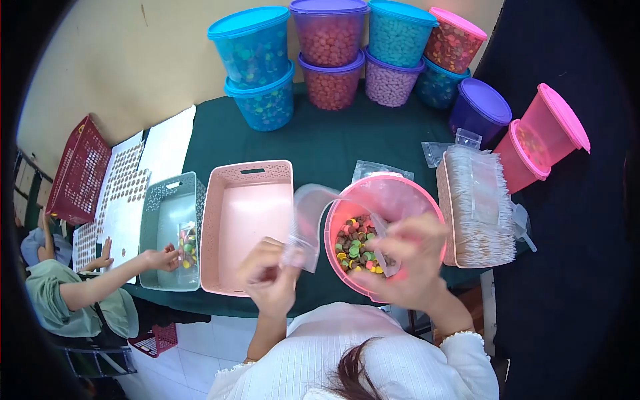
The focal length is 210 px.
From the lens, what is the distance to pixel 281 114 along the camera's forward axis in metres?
0.589

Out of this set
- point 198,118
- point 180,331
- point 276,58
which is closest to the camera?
point 276,58

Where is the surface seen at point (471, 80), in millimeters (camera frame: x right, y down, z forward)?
(482, -371, 466)

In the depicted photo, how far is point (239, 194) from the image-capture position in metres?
0.539

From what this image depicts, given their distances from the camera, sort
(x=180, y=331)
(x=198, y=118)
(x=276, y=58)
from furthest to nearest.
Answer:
(x=180, y=331)
(x=198, y=118)
(x=276, y=58)

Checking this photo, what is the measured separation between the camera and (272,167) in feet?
1.671

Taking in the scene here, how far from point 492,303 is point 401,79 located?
1.034 meters

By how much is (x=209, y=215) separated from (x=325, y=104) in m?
0.490

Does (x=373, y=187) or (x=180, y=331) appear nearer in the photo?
(x=373, y=187)

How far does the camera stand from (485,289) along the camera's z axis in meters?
0.669

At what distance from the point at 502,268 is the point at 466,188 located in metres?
0.591

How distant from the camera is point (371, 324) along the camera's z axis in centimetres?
26.3

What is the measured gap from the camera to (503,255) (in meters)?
0.349

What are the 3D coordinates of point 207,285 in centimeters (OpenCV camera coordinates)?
(-26.9, 20.9, 37.6)

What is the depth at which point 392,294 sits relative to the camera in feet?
0.566

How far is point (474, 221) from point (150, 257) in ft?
2.555

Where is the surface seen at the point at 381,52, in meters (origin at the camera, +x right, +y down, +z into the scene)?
(0.166, -0.418, 0.485)

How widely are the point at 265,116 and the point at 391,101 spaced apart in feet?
1.389

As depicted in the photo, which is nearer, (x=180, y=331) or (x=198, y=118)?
(x=198, y=118)

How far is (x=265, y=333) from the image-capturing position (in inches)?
8.48

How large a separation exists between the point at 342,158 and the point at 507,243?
0.530 m

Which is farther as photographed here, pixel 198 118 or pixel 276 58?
pixel 198 118

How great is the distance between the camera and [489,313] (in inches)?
24.02
